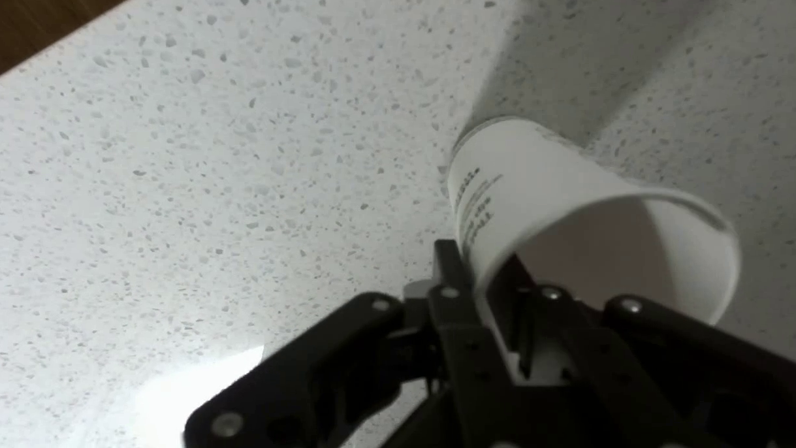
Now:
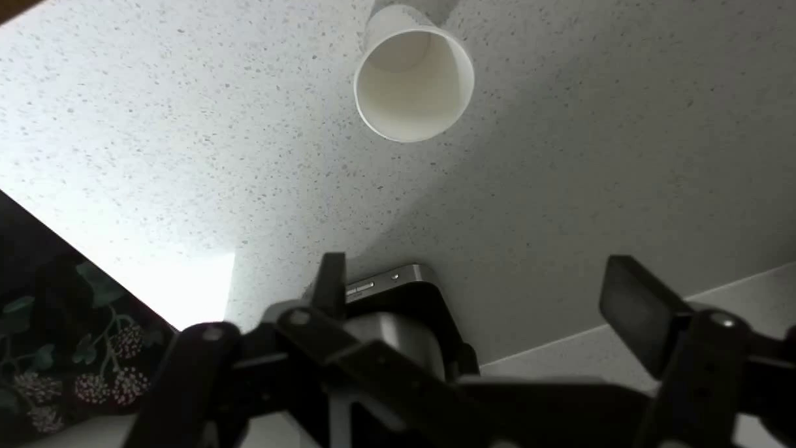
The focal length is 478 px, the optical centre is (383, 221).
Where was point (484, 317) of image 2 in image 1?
out of view
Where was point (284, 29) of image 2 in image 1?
[314, 165]
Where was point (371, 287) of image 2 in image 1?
out of view
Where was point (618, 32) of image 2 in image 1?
out of view
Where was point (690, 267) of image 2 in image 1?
out of view
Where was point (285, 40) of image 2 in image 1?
[315, 181]
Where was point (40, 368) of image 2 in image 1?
out of view
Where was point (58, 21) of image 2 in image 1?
out of view
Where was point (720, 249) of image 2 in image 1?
out of view
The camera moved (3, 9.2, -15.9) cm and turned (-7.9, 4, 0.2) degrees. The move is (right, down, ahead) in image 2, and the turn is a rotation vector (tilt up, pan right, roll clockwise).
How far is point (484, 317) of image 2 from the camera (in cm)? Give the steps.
Match in image 1: out of view, so can't triangulate
Estimated depth ~ 64.1 cm
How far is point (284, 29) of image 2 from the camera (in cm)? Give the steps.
Match in image 1: (314, 165)
Lens distortion: small
With the camera's turn undone = (314, 165) rotated by (7.9, -4, -0.2) degrees = (277, 96)
Parallax in y = 96 - 29 = 67 px
Pixels from centre = 96 - 221 = -125 px
Depth = (focal length * move down - pixels from centre * move ahead) / parallax = (478 * 9.2 - (-125) * (-15.9)) / 67 = (4397.6 - 1987.5) / 67 = 2410.1 / 67 = 36.0 cm
